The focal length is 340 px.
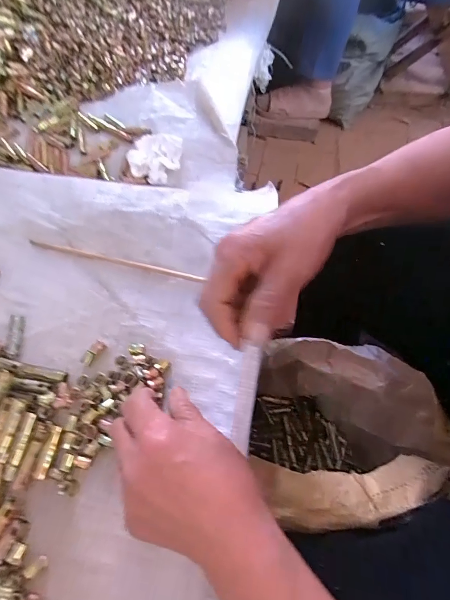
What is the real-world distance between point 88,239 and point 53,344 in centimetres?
11.4

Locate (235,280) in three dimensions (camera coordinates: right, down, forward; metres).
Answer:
(0.007, -0.013, 0.225)

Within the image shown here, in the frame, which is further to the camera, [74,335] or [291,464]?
[291,464]

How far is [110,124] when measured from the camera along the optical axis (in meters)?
0.455

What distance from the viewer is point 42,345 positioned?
0.330 meters

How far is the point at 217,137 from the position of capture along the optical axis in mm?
442

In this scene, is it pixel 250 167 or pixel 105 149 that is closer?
pixel 105 149

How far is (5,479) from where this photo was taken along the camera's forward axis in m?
0.271

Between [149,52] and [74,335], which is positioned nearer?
[74,335]

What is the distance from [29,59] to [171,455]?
584 mm

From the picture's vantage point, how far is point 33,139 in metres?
0.456

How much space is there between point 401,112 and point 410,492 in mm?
1331

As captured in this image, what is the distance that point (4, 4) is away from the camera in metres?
0.542

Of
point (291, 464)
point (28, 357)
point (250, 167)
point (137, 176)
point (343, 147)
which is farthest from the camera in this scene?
point (343, 147)

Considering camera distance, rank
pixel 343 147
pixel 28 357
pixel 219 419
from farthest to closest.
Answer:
1. pixel 343 147
2. pixel 28 357
3. pixel 219 419

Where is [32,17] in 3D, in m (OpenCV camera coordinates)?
(-0.308, -0.453, 0.547)

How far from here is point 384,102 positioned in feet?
3.968

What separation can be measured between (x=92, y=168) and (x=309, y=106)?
93.0cm

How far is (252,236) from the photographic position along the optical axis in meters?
0.226

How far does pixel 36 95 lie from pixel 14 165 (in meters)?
0.127

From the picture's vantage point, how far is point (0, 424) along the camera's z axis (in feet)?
0.912

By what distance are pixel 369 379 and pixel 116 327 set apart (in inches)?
11.79

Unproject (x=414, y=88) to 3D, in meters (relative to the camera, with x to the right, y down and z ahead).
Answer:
(0.684, -0.762, 1.227)
